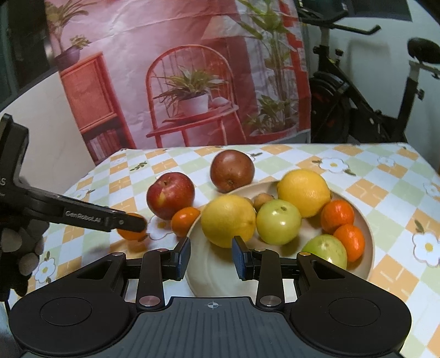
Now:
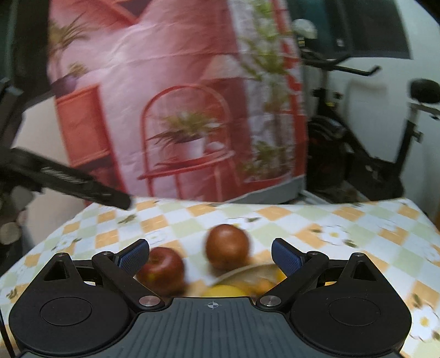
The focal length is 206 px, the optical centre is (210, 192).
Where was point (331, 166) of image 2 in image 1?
[335, 121]
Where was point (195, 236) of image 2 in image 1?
[203, 171]
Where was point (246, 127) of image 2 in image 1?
[249, 82]
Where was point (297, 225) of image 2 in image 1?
[299, 158]
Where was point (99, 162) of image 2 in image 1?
[107, 124]
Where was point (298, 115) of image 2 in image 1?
[300, 71]
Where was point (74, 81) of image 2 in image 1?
[77, 53]
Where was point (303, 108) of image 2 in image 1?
[304, 64]
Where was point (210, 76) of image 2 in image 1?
[210, 36]
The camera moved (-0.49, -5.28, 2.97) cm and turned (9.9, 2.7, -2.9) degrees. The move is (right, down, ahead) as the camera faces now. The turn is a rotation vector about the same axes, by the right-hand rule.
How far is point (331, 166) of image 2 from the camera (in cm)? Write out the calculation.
In image 1: (335, 121)
Lens distortion: too large to triangulate
Depth ~ 108.3 cm
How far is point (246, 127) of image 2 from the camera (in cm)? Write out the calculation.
In image 1: (249, 82)
Lens distortion: too large to triangulate
Depth ~ 95.5 cm
